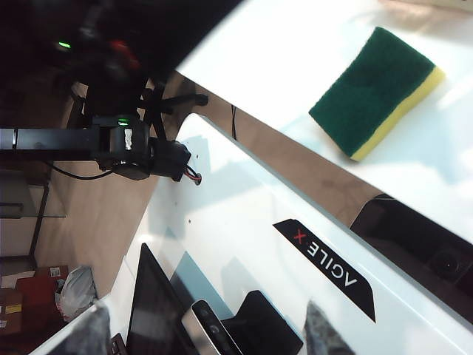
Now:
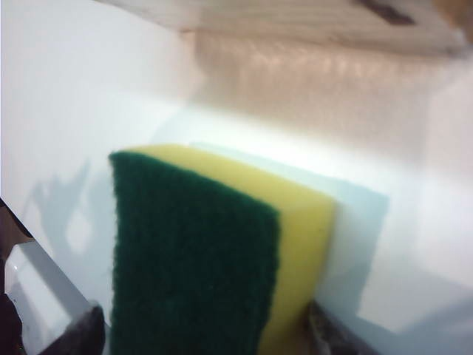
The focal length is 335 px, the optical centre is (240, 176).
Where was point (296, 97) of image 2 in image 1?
[442, 28]
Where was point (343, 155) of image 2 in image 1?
[452, 45]
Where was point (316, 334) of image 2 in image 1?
on the gripper
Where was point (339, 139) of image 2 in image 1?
[452, 40]
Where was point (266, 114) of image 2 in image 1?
[429, 33]
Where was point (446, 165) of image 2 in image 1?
out of view
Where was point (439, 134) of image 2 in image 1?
out of view
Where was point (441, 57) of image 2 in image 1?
out of view
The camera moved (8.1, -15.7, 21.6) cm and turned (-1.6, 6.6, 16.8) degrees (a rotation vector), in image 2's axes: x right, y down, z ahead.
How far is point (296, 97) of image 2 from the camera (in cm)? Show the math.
Same point in image 1: (442, 28)
Lens distortion: small
Corrected for the turn = (442, 28) rotated by (1.6, -6.6, -16.8) degrees = (346, -20)
Disparity in y = -20 − 97 = -117 px
Pixels from centre = -20 − 176 = -196 px
Depth = (focal length × move down − pixels from centre × move ahead) ÷ disparity = (335 × (-15.7) − (-196) × 21.6) ÷ (-117) = (-5259.5 − (-4233.6)) ÷ (-117) = -1025.9 ÷ (-117) = 8.8 cm
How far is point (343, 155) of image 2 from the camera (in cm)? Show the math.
Same point in image 1: (452, 45)
Lens distortion: small
Corrected for the turn = (452, 45) rotated by (1.6, -6.6, -16.8) degrees = (359, -6)
Disparity in y = -6 − 155 = -161 px
Pixels from centre = -6 − 176 = -182 px
Depth = (focal length × move down − pixels from centre × move ahead) ÷ disparity = (335 × (-15.7) − (-182) × 21.6) ÷ (-161) = (-5259.5 − (-3931.2)) ÷ (-161) = -1328.3 ÷ (-161) = 8.3 cm
